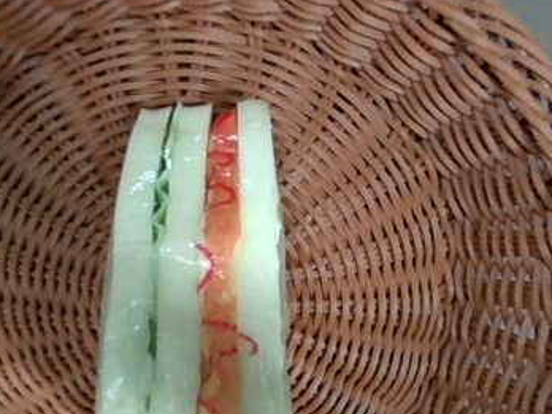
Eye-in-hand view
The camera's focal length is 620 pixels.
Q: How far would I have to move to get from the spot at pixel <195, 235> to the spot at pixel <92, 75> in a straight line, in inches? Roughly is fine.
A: 3 in.
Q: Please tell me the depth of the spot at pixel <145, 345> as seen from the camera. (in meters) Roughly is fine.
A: 0.16 m.
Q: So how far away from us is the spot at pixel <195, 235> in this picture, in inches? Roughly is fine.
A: 7 in.
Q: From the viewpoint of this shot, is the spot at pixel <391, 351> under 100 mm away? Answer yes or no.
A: No.
